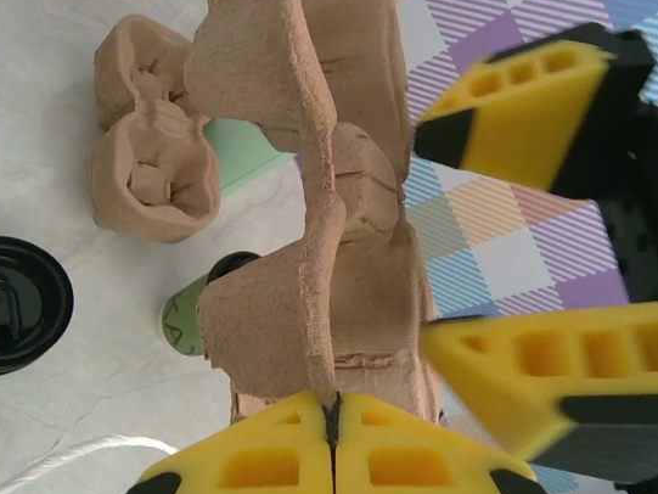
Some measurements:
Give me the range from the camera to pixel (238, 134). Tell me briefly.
Measured from the camera, pixel (238, 134) is 19.2 in away.
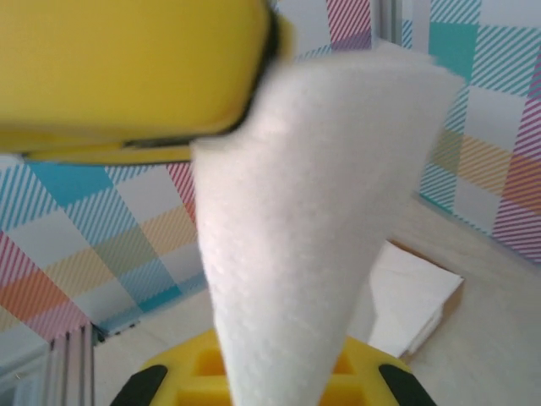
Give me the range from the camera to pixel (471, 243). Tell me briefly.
Measured from the camera, pixel (471, 243) is 23.4 in away.
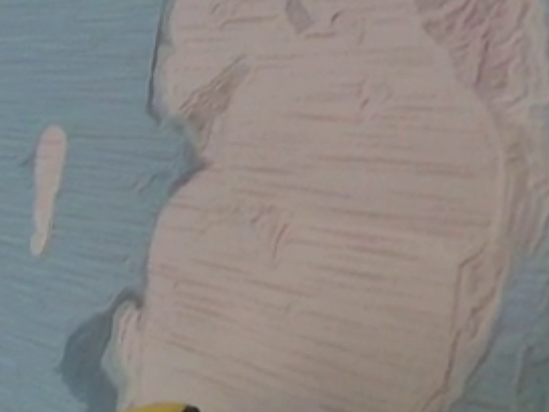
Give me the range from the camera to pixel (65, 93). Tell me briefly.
Measured from the camera, pixel (65, 93) is 5.1 in away.
